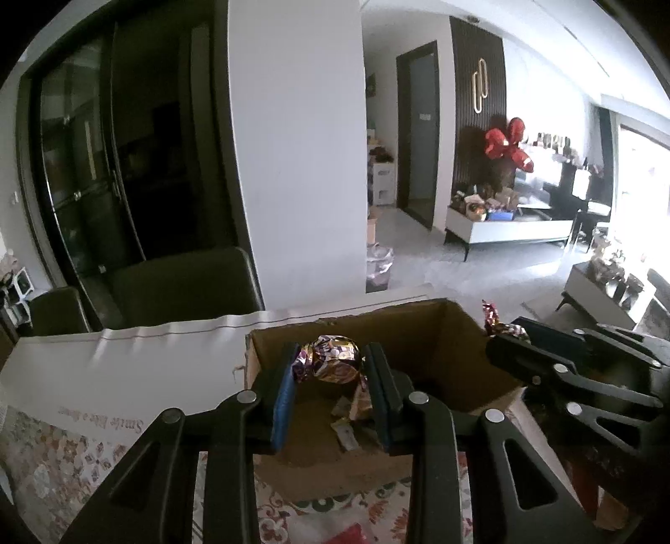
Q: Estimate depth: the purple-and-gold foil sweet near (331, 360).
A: 110 millimetres
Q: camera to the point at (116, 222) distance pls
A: 1044 millimetres
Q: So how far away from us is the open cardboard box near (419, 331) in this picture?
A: 294 millimetres
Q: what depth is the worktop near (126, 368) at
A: 367 millimetres
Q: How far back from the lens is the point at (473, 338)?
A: 241 millimetres
